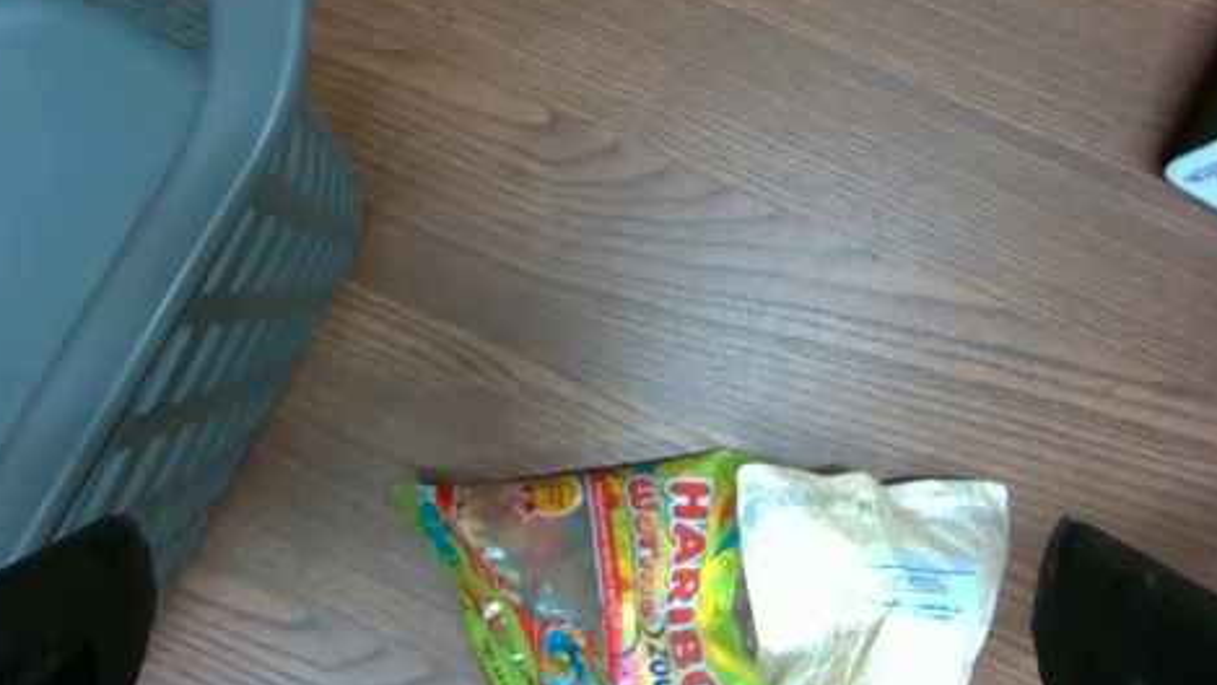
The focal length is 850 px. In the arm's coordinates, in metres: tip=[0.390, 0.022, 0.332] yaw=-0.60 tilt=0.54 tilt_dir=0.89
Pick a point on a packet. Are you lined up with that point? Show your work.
Packet: at (590, 556)
Where the gripper would land: (555, 388)
Gap right in the picture ~ 0.016 m
Gap up in the picture ~ -0.074 m
Picture right, in the arm's axes = (cos(yaw), sin(yaw)) = (cos(-0.60), sin(-0.60)) = (0.825, -0.565)
Picture up, in the arm's axes = (-sin(yaw), cos(yaw)) = (0.565, 0.825)
Move = gap right * picture right + gap up * picture up = 0.016 * (0.825, -0.565) + (-0.074) * (0.565, 0.825) = (-0.029, -0.070) m
Target = tip + move = (0.390, 0.022) + (-0.029, -0.070) = (0.361, -0.048) m
Distance to move = sqrt((-0.029)**2 + (-0.070)**2) = 0.076 m
Lined up (within 0.02 m)? 0.076 >= 0.02, so no
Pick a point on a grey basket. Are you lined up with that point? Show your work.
Grey basket: at (53, 193)
Where the gripper would land: (555, 388)
Gap right in the picture ~ -0.262 m
Gap up in the picture ~ 0.098 m
Picture right, in the arm's axes = (cos(yaw), sin(yaw)) = (cos(-0.60), sin(-0.60)) = (0.825, -0.565)
Picture up, in the arm's axes = (-sin(yaw), cos(yaw)) = (0.565, 0.825)
Move = gap right * picture right + gap up * picture up = -0.262 * (0.825, -0.565) + 0.098 * (0.565, 0.825) = (-0.161, 0.229) m
Target = tip + move = (0.390, 0.022) + (-0.161, 0.229) = (0.229, 0.251) m
Distance to move = sqrt((-0.161)**2 + 0.229**2) = 0.280 m
Lined up (within 0.02 m)? 0.280 >= 0.02, so no
